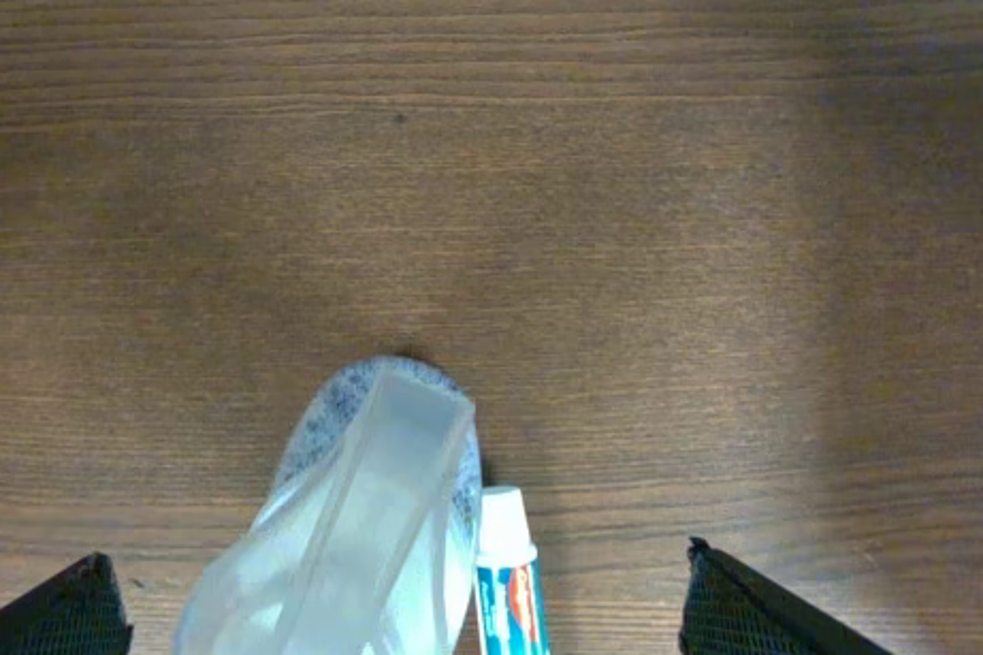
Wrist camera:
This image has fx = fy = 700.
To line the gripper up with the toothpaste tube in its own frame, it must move 10.0 centimetres down.
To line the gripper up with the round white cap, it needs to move 3.1 centimetres to the right.
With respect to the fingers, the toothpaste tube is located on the right.
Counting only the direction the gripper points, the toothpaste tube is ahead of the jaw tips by 9.2 centimetres.
